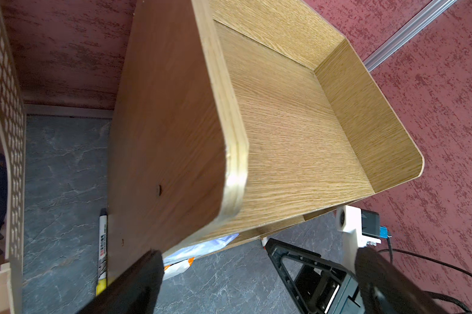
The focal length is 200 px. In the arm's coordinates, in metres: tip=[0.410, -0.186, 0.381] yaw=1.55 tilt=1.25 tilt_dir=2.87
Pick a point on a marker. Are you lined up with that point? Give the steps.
Marker: pixel (102, 262)
Where the gripper would land if lowered straight down: (215, 274)
Offset right in the image ~ -0.054 m
Offset up in the image ~ 0.052 m
Image right, in the arm's axes = (cos(yaw), sin(yaw)) = (cos(1.55), sin(1.55)) = (0.021, 1.000)
Image up, in the arm's axes = (-sin(yaw), cos(yaw)) = (-1.000, 0.021)
Move = offset right * image right + offset up * image up = -0.054 * (0.021, 1.000) + 0.052 * (-1.000, 0.021) = (-0.053, -0.053) m
New position = tip + move = (0.410, -0.186) + (-0.053, -0.053) = (0.357, -0.239) m
Length of the move = sqrt((-0.053)**2 + (-0.053)**2) = 0.075 m
Lined up (within 0.02 m)? 0.075 >= 0.02, so no
